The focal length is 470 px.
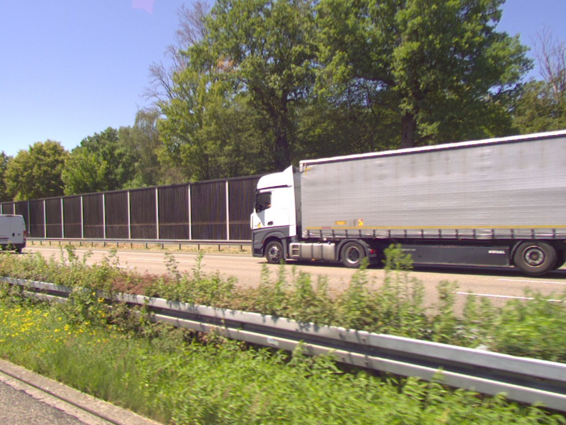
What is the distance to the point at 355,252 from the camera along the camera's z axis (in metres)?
17.2

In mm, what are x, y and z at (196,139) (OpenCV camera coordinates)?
(-6478, -5262, 35104)

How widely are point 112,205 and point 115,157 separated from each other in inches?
1409

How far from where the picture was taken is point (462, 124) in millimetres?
36290

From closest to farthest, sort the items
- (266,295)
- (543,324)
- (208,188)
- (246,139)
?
1. (543,324)
2. (266,295)
3. (208,188)
4. (246,139)

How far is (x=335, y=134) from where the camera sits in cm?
4309

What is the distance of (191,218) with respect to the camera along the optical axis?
35.2 metres

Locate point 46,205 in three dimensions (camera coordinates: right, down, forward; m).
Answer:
(-25.50, -0.75, 49.69)

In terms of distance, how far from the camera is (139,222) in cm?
3927

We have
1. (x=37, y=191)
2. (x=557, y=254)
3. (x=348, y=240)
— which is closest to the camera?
(x=557, y=254)

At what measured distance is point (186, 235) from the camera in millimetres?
35626

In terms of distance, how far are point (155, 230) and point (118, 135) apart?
45372mm

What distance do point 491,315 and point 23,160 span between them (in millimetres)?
57555

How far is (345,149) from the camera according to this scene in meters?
40.4

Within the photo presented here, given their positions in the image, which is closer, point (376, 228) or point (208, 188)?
point (376, 228)

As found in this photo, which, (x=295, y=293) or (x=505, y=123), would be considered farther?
(x=505, y=123)

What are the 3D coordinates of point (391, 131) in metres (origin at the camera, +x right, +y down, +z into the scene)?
(9.26, -6.75, 41.37)

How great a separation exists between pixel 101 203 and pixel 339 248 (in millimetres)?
31579

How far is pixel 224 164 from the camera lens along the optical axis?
1591 inches

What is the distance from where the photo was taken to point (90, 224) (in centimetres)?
4421

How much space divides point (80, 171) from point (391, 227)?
40.1m

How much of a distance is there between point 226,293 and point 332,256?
796 centimetres

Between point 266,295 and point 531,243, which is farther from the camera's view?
point 531,243
